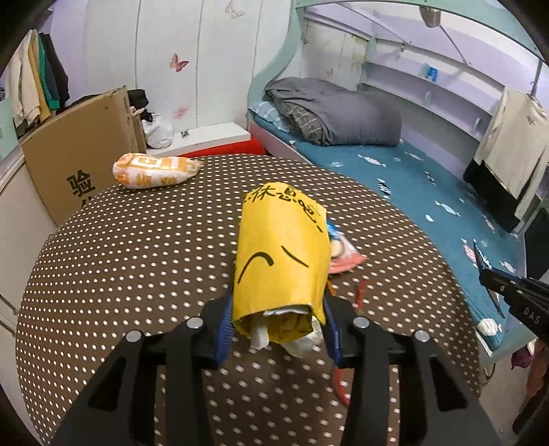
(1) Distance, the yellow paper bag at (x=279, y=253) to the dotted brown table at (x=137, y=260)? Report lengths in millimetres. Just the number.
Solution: 166
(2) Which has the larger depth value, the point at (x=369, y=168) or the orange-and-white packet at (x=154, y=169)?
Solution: point at (x=369, y=168)
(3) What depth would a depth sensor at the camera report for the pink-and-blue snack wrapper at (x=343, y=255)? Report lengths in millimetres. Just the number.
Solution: 186
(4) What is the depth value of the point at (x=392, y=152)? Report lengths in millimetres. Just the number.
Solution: 1226
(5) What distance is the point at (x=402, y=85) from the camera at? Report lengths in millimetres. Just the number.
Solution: 1266
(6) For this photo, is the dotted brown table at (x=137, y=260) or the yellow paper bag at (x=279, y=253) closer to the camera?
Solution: yellow paper bag
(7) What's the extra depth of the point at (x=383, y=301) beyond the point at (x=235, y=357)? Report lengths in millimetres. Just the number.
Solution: 41
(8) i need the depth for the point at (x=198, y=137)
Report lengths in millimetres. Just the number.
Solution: 1147
